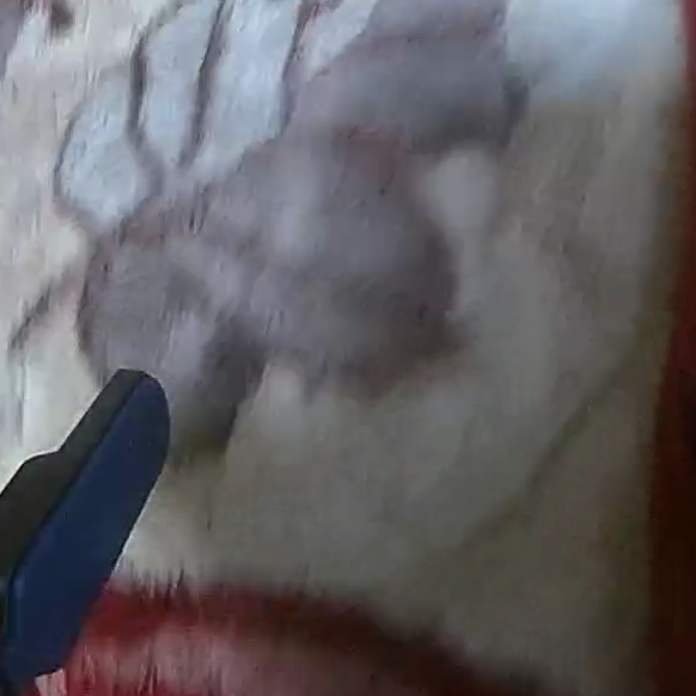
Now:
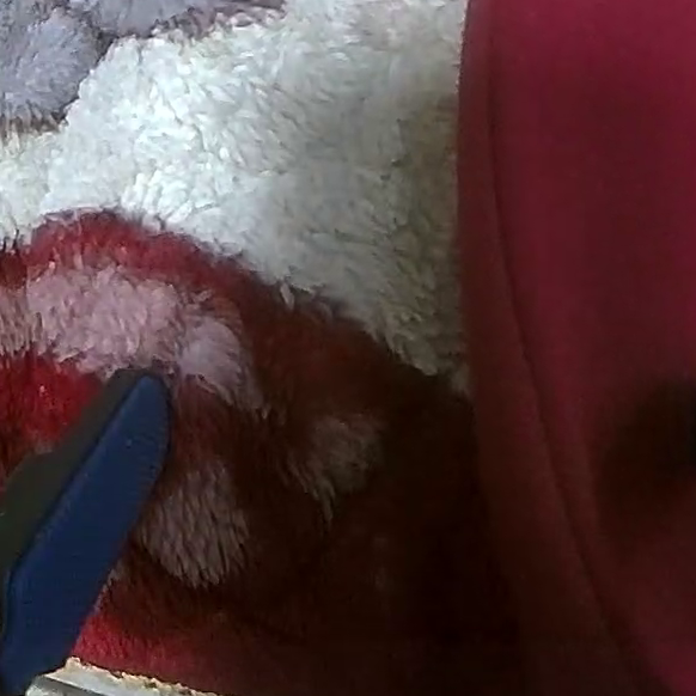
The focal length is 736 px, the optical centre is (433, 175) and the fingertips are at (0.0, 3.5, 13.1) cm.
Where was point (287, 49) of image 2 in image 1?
[478, 410]
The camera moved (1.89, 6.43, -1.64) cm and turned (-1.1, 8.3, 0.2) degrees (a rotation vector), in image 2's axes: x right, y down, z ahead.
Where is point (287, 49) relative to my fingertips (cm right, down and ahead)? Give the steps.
In image 1: (478, 410)
Lens distortion: small
Without the rotation = (478, 410) rotated by (1.1, -8.3, -0.2) degrees = (372, 395)
Shift in y = 395 - 49 = 346 px
Pixels from centre = 395 - 175 = 220 px
Depth = (focal length × move down - pixels from centre × move ahead) / shift = (736 × 6.43 - 220 × (-1.64)) / 346 = (4732.48 - (-360.8)) / 346 = 5093.28 / 346 = 14.7 cm
Right of the camera = (x - centre x) × depth / focal length = (287 - 433) × 14.7 / 736 = -2.9 cm
Down from the camera = (y - centre y) × depth / focal length = (49 - 175) × 14.7 / 736 = -2.5 cm
Offset = (right, down, depth) - fingertips = (-2.9, -2.5, 14.7) - (0.0, 3.5, 13.1) = (-2.9, -6.0, 1.6) cm
Between the fingers? no
